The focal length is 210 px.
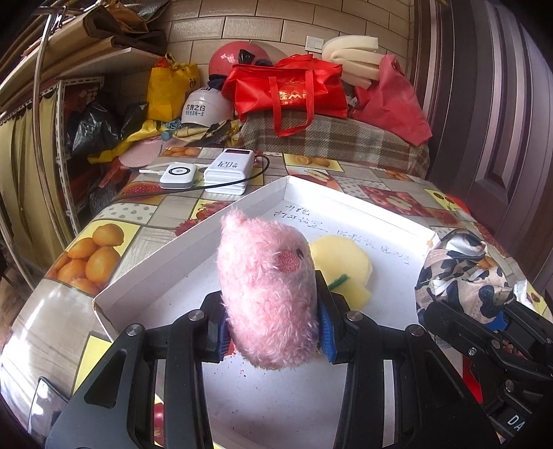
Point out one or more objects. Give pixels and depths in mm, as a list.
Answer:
- shallow white cardboard tray (194, 238): 186 mm
- fluffy pink plush toy (268, 294): 72 mm
- fruit-print tablecloth (93, 255): 173 mm

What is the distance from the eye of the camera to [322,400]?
0.105 m

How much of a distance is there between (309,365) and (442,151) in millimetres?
943

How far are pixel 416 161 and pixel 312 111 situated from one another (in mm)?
444

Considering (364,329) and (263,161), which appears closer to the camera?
(364,329)

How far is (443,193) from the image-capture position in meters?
0.526

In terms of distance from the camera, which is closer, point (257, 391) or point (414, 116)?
point (257, 391)

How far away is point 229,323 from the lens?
0.076 meters

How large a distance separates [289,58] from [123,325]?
82.4 cm

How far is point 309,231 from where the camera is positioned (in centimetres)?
27.2

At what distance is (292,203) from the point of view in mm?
329

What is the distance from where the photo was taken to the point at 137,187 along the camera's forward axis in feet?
1.039

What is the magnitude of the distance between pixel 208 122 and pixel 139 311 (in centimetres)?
72.2

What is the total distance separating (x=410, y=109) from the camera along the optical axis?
56.4 cm

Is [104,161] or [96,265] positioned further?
[104,161]

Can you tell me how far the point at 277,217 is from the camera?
290 mm

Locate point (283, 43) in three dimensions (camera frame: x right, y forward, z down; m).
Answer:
(0.047, 0.715, -0.843)

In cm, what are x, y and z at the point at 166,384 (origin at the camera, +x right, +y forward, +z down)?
(-3.1, 4.2, 4.5)
